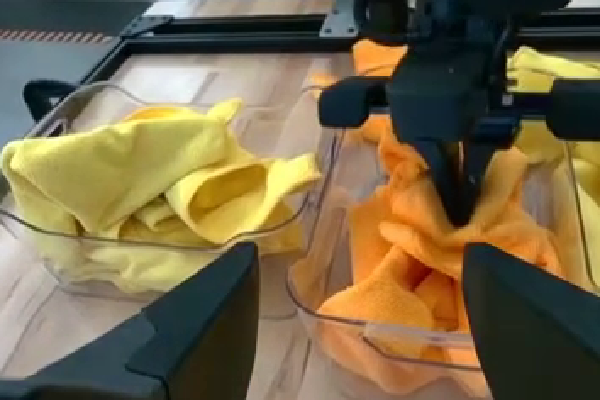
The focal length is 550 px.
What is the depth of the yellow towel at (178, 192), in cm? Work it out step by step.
Real size ~ 20.1 cm
Endpoints: (41, 228), (313, 158)
Size in pixels = sqrt((313 - 41)**2 + (228 - 158)**2) = 281 px
Distance = focal length * real size / size in pixels = 550 * 20.1 / 281 = 39.3 cm
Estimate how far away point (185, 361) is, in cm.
6.3
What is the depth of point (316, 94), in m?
0.641
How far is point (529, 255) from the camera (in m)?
0.353
